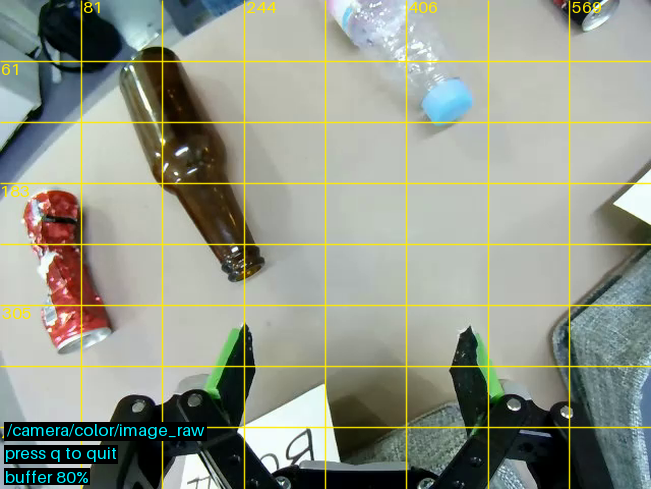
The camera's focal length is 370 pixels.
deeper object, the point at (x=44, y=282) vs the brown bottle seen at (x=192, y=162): the point at (x=44, y=282)
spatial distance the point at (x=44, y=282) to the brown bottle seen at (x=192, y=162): 22.1 cm
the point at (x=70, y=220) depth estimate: 26.1 cm
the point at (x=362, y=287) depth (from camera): 23.9 cm
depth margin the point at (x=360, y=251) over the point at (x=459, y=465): 17.2 cm
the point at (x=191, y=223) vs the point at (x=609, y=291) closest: the point at (x=609, y=291)
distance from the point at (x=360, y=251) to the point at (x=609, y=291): 17.2 cm
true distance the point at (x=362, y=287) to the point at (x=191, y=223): 13.4 cm
